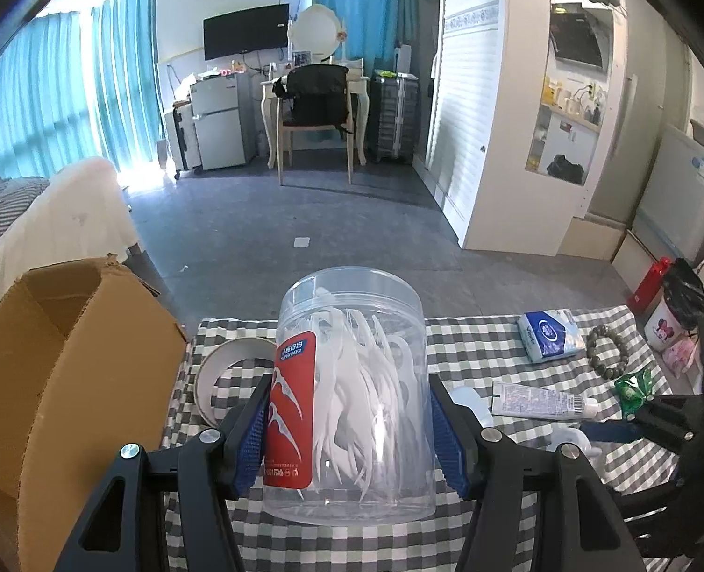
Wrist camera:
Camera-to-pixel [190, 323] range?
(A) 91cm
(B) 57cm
(A) 91cm
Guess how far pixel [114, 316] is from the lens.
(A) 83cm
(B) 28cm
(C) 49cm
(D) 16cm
(D) 16cm
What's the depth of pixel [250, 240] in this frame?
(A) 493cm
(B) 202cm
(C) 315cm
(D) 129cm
(D) 129cm
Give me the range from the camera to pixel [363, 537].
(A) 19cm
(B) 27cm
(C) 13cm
(C) 13cm
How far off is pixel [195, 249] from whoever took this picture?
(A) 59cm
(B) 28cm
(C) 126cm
(C) 126cm
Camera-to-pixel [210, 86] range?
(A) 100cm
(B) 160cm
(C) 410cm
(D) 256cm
(B) 160cm
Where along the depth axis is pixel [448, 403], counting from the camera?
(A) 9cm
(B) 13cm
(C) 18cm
(A) 9cm
